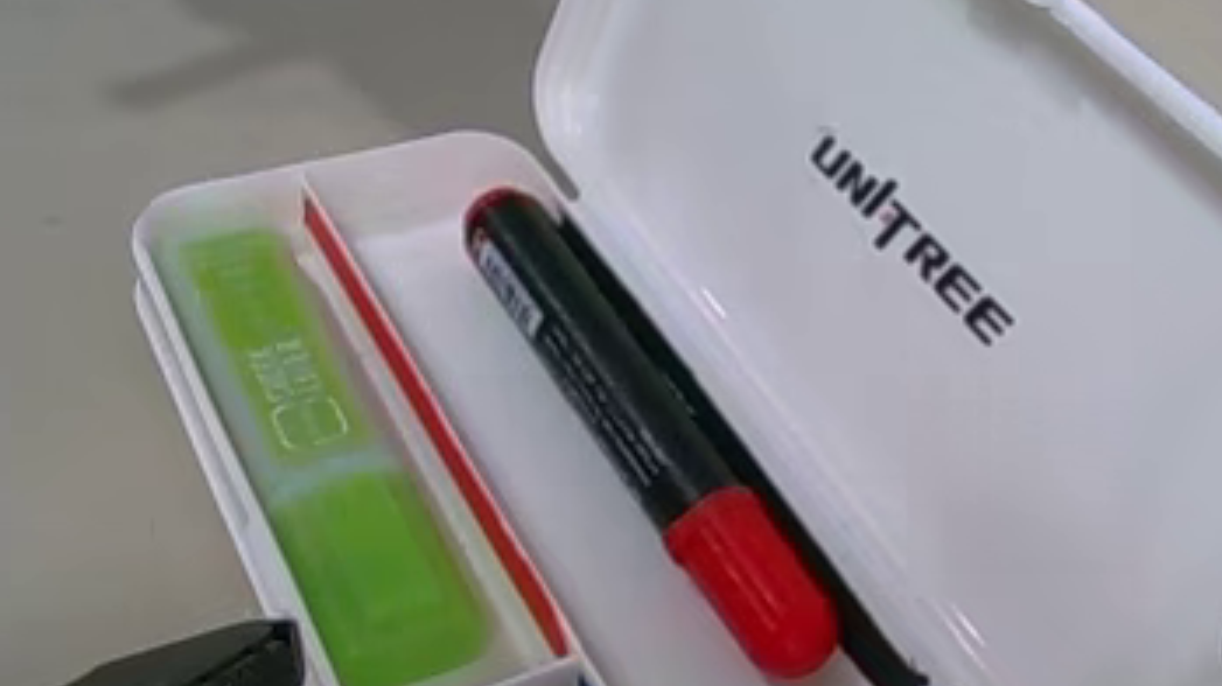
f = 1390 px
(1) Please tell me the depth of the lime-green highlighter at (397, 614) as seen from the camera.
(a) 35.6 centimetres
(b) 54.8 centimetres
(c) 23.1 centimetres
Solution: (c) 23.1 centimetres
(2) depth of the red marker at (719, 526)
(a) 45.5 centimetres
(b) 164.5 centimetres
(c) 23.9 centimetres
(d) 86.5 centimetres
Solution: (c) 23.9 centimetres
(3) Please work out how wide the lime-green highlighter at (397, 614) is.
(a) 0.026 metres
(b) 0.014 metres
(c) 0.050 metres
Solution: (a) 0.026 metres
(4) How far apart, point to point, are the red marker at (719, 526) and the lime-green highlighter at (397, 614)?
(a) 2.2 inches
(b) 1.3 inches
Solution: (a) 2.2 inches
